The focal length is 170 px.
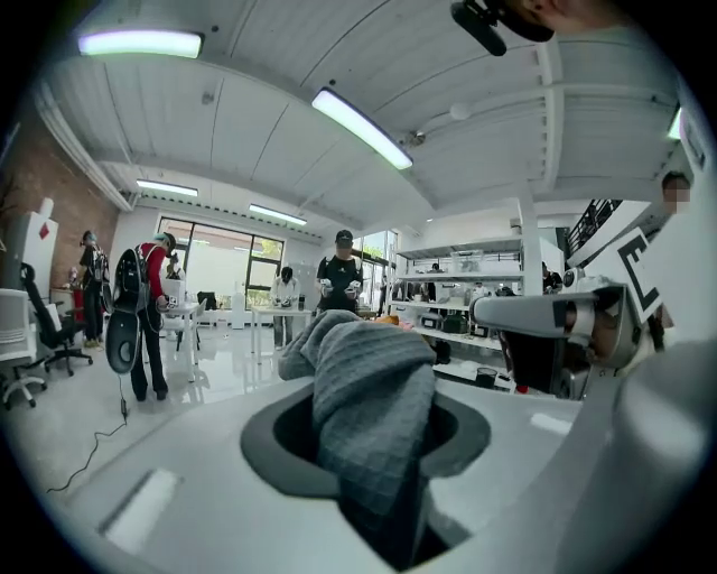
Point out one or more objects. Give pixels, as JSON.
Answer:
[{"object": "grey garment", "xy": [365, 392]}]

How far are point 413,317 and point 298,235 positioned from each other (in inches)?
163.44

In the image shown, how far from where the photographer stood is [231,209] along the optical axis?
3349 millimetres

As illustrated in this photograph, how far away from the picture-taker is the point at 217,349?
2.201 metres

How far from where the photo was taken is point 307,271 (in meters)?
4.783

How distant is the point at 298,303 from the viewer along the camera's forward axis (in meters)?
2.462

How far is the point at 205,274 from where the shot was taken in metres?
3.386

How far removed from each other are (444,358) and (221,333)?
4278mm

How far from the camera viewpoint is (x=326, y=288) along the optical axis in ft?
4.871

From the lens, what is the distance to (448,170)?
1950 millimetres

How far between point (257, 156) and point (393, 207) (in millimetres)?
2580

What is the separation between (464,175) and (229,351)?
450.0 cm

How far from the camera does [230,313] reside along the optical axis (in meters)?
3.493

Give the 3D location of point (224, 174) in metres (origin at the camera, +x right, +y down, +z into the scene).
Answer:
(-2.224, -1.876, 2.004)

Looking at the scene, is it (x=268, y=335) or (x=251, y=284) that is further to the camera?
(x=251, y=284)

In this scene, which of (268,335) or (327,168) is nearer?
(327,168)

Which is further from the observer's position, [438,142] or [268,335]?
[268,335]

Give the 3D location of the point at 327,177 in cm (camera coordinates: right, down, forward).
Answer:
(-53.3, -179.0, 241.1)
